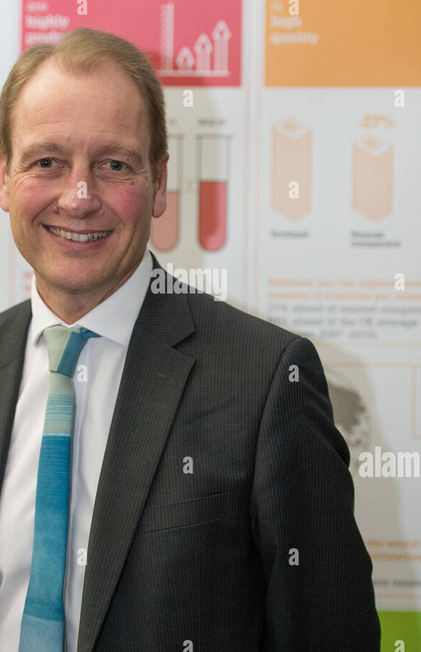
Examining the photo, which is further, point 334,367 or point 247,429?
point 334,367

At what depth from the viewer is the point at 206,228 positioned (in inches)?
102

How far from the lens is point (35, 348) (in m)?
1.77

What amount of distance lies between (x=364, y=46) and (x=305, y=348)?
130 centimetres

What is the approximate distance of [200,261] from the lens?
8.55 ft

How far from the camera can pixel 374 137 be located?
2.57 meters

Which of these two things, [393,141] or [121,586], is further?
[393,141]

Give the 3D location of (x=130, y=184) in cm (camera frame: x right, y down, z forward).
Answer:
(-16, -28, 169)

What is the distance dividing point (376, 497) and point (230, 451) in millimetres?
1153

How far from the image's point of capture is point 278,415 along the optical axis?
61.8 inches

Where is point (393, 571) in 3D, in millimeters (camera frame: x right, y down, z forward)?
(543, 731, 2594)

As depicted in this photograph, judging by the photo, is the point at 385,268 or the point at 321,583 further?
the point at 385,268

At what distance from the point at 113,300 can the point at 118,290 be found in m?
0.03

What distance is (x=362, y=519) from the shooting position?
8.50 ft

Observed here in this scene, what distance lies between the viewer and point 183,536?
5.00ft

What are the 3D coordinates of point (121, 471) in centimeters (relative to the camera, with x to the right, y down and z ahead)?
(-16, 26, 155)

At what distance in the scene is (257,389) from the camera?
160cm

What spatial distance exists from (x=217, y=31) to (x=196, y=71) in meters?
0.13

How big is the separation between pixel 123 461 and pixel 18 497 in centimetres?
25

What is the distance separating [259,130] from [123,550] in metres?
1.48

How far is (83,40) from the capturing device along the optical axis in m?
1.68
